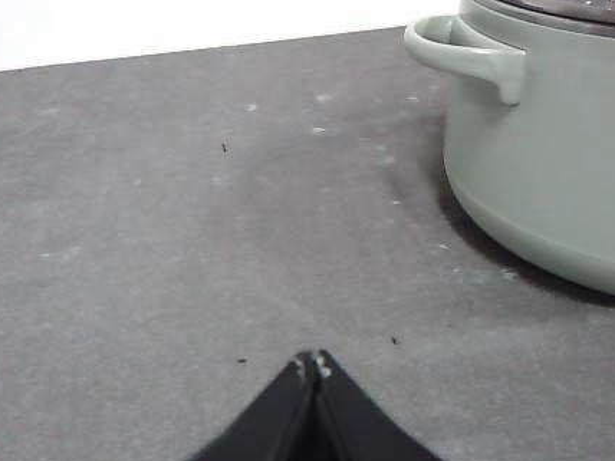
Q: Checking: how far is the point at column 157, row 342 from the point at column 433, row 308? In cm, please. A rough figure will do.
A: ~14 cm
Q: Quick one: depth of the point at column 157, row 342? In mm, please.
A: ~327 mm
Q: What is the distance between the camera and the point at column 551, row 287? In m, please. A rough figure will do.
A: ~0.34 m
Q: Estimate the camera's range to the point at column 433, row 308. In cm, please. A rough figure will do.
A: ~33 cm
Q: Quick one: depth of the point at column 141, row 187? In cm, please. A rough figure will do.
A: ~47 cm
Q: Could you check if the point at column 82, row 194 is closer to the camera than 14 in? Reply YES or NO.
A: NO
